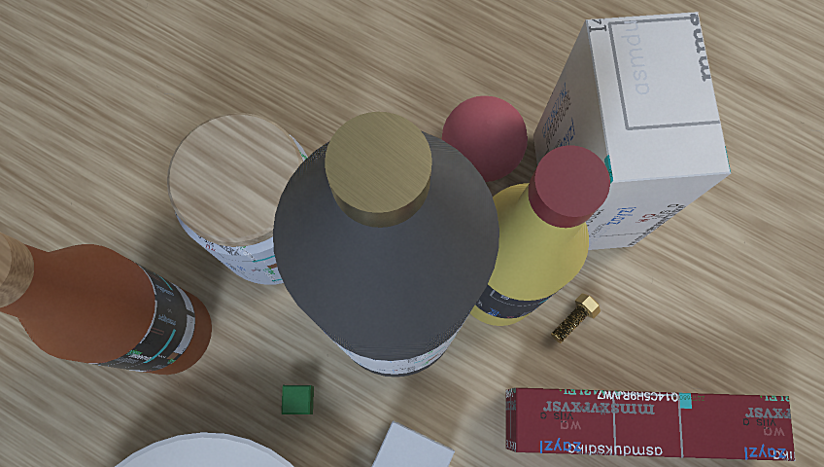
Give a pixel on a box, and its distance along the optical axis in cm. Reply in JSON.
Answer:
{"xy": [639, 120], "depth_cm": 36.1}

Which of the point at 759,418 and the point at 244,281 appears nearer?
the point at 759,418

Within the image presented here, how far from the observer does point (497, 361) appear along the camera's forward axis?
49.0 centimetres

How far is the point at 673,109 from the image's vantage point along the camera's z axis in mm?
363

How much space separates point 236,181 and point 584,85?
20.1cm

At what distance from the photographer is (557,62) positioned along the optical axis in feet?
1.796

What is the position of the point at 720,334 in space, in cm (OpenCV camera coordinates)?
(21.8, 7.1, 49.6)

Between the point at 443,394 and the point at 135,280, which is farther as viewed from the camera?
the point at 443,394

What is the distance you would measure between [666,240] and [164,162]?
1.229 ft

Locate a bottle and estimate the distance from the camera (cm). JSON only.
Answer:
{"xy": [542, 233], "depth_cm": 30.9}

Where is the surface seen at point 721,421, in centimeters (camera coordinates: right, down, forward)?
(19.2, 11.7, 43.6)

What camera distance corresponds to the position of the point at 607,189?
0.279m

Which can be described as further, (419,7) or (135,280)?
(419,7)

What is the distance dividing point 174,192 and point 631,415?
0.304 metres

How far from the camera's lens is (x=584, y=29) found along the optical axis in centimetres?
37.9

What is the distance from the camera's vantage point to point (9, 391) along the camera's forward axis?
1.584ft

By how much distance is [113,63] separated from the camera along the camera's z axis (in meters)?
0.545

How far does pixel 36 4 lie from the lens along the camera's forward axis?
1.827ft

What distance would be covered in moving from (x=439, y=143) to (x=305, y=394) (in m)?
0.254
